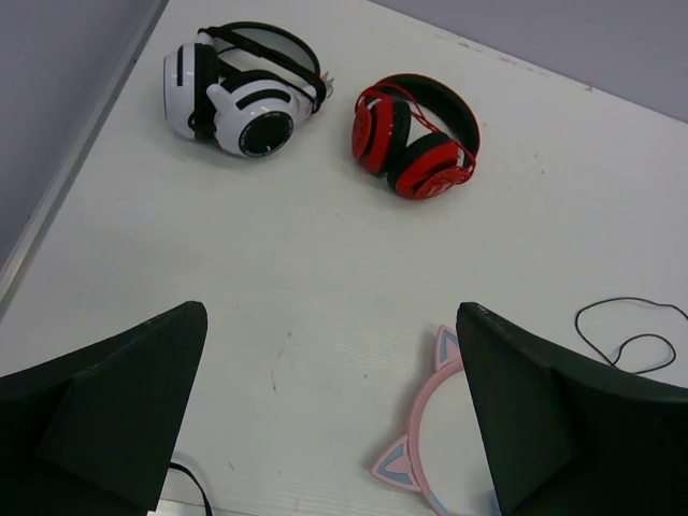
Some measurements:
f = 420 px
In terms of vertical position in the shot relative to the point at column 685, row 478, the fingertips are further up.
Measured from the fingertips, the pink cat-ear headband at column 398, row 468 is 335 mm away.
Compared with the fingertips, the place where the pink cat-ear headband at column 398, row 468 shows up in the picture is lower.
